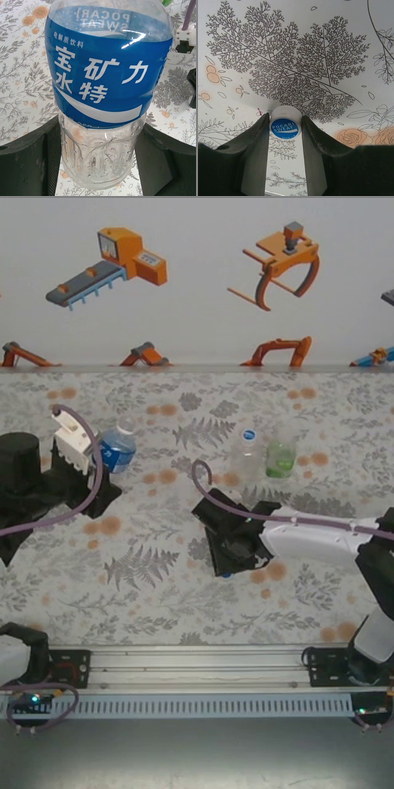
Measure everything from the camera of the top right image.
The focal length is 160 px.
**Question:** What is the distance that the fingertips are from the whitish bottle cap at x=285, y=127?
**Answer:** roughly 14 mm

